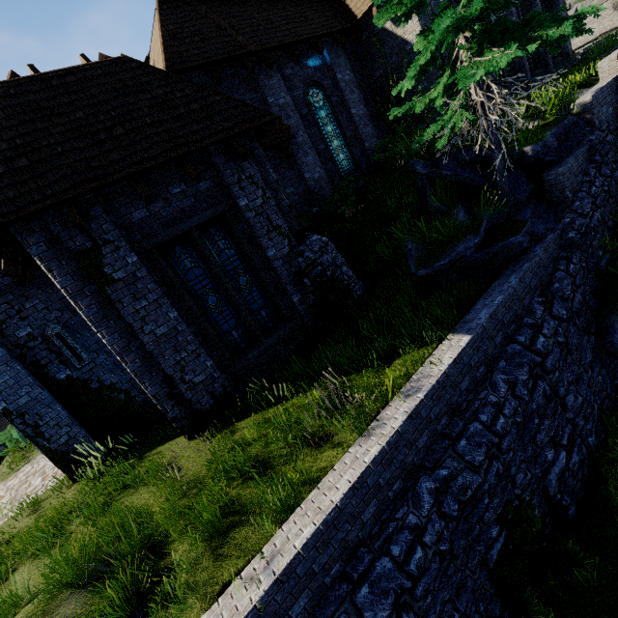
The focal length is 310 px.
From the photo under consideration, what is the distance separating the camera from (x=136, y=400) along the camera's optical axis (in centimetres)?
976

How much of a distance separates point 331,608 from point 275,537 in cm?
119

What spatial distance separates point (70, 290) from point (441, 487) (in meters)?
8.07

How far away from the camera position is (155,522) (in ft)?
19.2

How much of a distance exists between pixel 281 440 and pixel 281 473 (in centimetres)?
69

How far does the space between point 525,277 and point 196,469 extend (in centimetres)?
870

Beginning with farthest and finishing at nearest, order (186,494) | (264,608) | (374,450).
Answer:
1. (186,494)
2. (374,450)
3. (264,608)

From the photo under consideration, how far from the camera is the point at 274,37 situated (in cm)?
1171

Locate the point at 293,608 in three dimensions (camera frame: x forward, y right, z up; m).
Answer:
(4.11, -0.21, -3.99)

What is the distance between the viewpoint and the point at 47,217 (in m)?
6.05

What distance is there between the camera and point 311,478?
523 cm

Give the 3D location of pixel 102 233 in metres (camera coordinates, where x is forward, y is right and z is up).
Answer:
(6.53, -4.36, 1.60)

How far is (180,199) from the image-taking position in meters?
7.52

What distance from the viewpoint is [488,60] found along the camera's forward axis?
665cm

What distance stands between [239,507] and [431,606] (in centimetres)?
321

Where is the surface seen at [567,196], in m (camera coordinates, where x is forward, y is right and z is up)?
(8.61, 7.20, 3.13)

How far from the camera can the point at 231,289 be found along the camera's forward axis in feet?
26.6

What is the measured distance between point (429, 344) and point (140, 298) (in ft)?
21.3

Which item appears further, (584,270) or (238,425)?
(584,270)

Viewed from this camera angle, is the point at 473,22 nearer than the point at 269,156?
Yes

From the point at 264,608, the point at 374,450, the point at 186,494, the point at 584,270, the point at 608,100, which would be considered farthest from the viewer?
the point at 608,100

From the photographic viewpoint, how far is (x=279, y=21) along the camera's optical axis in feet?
40.2

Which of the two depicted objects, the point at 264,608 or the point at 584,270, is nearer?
the point at 264,608
